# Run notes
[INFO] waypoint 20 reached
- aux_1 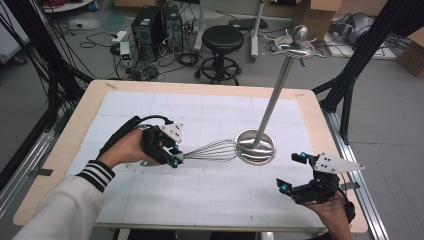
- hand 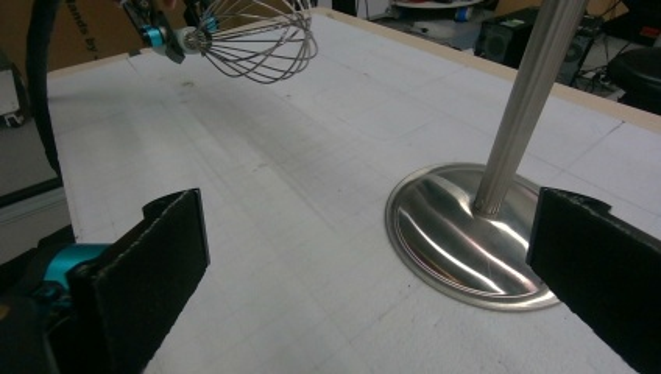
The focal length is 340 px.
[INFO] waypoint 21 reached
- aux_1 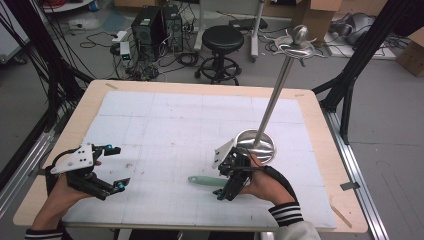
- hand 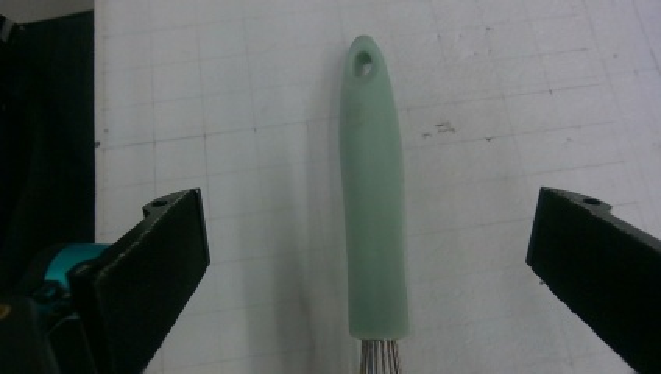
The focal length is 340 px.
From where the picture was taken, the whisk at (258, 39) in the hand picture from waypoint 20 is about 23.6in away.
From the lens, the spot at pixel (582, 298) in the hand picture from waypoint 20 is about 2.9in away.
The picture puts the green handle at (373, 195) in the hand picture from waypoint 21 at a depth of 5.0in.
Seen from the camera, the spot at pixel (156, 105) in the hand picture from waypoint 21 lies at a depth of 6.3in.
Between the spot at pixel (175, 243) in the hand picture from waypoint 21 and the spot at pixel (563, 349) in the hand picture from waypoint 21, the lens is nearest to the spot at pixel (175, 243) in the hand picture from waypoint 21.
